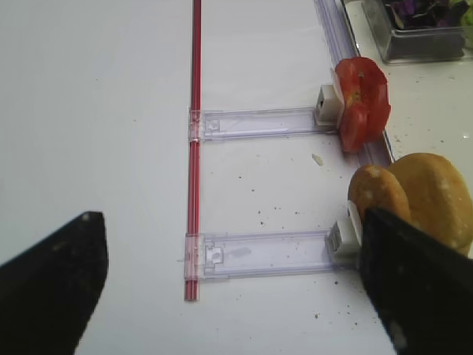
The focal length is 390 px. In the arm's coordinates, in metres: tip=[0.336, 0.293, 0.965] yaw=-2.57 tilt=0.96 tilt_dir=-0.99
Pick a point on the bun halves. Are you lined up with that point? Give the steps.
Bun halves: pixel (420, 198)
Spot straight below the gripper: (234, 336)
Gap right in the image: about 0.125 m
Gap up in the image: about 0.071 m
Image right, in the arm's axes = (cos(yaw), sin(yaw)) = (cos(-2.57), sin(-2.57)) = (-0.841, -0.541)
Image up, in the arm's axes = (-sin(yaw), cos(yaw)) = (0.541, -0.841)
Move = gap right * image right + gap up * image up = 0.125 * (-0.841, -0.541) + 0.071 * (0.541, -0.841) = (-0.067, -0.127) m
New position = tip + move = (0.336, 0.293) + (-0.067, -0.127) = (0.269, 0.166) m
Distance to move = sqrt((-0.067)^2 + (-0.127)^2) = 0.144 m
Lined up (within 0.02 m)? 0.144 >= 0.02, so no
